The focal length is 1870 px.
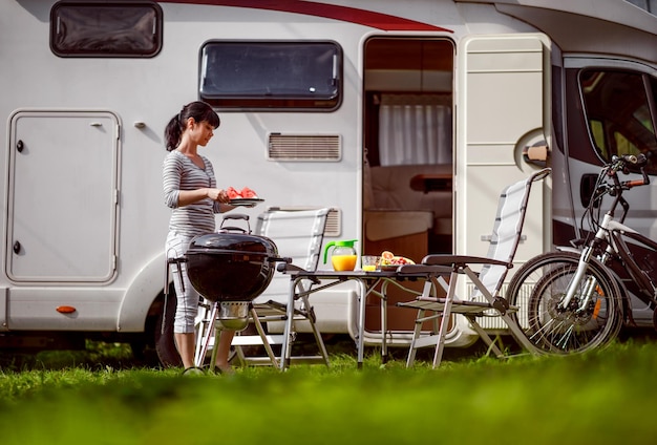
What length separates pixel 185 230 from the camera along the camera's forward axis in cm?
954

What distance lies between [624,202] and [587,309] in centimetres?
88

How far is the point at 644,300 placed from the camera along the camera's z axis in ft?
35.0

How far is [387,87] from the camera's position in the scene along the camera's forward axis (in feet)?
53.0

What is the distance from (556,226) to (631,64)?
1112 mm

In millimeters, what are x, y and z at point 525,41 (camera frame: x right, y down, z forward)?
(1141, -1050, 10867)

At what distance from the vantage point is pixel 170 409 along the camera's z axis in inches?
89.0

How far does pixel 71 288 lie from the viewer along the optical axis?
10.8m

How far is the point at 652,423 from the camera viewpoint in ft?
6.68

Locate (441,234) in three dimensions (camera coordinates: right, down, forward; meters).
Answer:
(0.86, 0.09, 14.23)

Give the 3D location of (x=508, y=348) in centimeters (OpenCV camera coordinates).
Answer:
(98, 69, 1020)

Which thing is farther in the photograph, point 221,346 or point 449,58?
point 449,58

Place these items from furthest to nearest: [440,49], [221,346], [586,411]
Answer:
[440,49] > [221,346] > [586,411]

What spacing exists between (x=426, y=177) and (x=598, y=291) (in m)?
5.80

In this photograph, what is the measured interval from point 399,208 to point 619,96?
446 cm

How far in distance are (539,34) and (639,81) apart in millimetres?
725

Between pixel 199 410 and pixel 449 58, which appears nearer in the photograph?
pixel 199 410

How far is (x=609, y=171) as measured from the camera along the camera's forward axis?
1052 centimetres

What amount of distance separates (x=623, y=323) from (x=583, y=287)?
0.99ft

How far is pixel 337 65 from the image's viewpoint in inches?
435

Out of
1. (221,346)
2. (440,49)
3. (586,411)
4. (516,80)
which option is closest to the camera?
(586,411)

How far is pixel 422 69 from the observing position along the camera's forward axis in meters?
16.0
